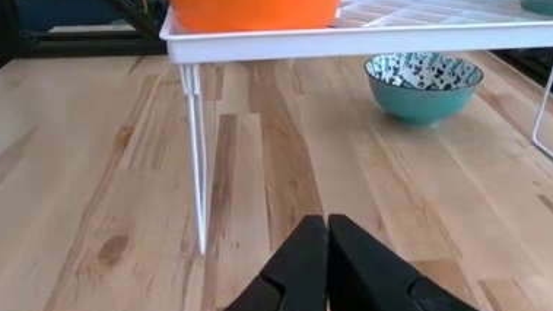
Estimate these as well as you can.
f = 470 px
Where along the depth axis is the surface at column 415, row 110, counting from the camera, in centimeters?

Approximately 47.2 centimeters.

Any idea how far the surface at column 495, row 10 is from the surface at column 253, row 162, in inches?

Approximately 9.2 inches.

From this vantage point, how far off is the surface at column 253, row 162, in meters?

Approximately 0.439 meters.

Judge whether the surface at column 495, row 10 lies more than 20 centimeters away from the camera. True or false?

True.

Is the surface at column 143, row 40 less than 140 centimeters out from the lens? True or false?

True.

